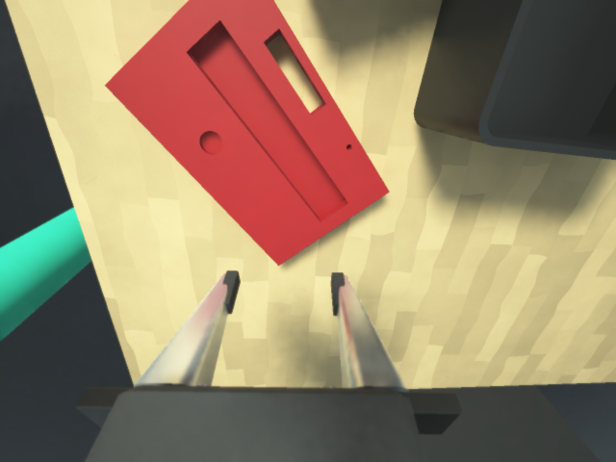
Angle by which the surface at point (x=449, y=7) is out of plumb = 0°
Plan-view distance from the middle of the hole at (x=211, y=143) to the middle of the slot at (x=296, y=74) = 0.07 m
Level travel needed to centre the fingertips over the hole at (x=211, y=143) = 0.07 m
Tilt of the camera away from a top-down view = 27°
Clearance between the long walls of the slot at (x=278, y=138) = 0.03 m
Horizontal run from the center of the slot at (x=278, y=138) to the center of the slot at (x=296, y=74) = 0.04 m
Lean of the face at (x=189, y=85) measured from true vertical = 90°
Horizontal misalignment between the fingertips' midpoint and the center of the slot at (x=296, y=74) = 0.09 m
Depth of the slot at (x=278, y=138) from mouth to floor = 0.01 m
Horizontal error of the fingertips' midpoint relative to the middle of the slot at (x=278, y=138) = 0.05 m
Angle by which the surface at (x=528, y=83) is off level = 0°
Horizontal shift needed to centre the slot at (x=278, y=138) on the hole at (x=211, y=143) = 0.05 m
